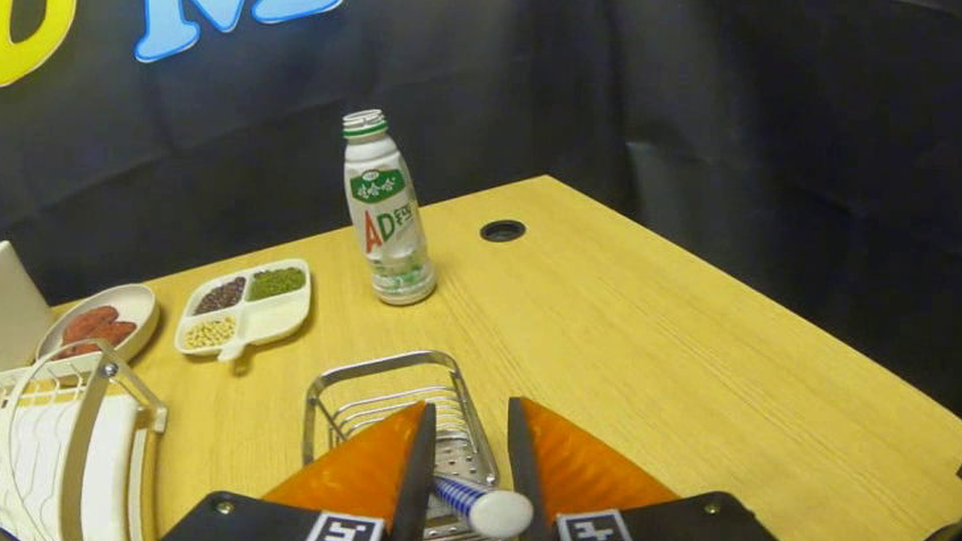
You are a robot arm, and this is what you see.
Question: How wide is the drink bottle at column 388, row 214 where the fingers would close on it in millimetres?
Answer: 59 mm

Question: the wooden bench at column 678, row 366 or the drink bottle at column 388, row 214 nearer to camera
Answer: the wooden bench

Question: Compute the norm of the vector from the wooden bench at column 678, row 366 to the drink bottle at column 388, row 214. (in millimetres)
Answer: 260 mm

